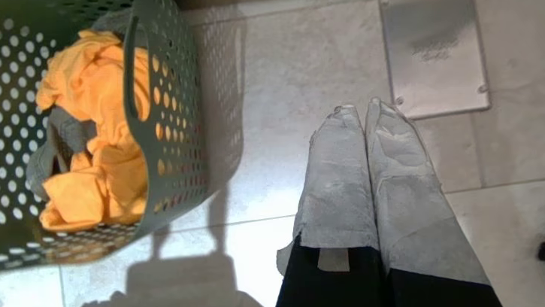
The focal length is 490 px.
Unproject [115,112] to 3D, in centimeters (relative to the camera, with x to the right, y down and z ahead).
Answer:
(-22.3, -6.1, 72.4)

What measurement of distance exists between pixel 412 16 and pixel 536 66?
0.733 feet

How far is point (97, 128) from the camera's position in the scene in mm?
773

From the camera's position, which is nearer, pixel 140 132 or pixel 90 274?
pixel 140 132

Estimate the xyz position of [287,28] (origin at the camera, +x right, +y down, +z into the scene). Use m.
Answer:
(0.028, -0.224, 0.856)

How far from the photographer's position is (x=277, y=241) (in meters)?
0.828

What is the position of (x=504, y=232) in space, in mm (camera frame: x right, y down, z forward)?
(381, 128, 766)

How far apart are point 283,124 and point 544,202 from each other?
17.76 inches

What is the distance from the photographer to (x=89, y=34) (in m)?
0.753

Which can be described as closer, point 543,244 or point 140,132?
point 140,132

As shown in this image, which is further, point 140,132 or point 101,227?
point 101,227

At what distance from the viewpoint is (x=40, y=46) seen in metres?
0.800

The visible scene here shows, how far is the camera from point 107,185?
72.5 cm

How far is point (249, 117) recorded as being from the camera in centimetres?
85.9

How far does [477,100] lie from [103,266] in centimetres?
70.6

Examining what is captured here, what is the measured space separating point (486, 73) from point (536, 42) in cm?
9.8

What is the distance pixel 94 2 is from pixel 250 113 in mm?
305

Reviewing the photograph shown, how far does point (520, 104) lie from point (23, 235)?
781 millimetres

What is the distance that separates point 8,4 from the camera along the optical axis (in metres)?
0.733

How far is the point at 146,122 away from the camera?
0.552 meters

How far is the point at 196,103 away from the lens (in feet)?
2.604
